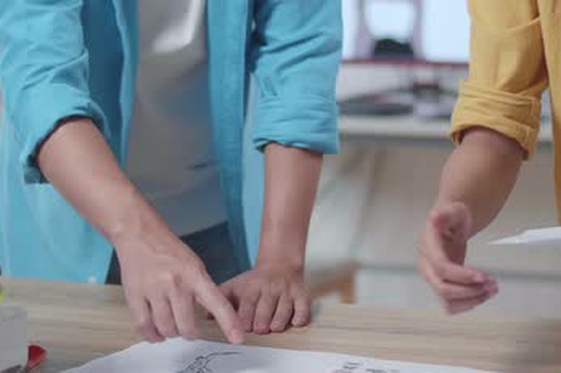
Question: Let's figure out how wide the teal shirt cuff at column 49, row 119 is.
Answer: 0.10 meters

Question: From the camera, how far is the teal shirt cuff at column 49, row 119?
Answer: 2.17 meters

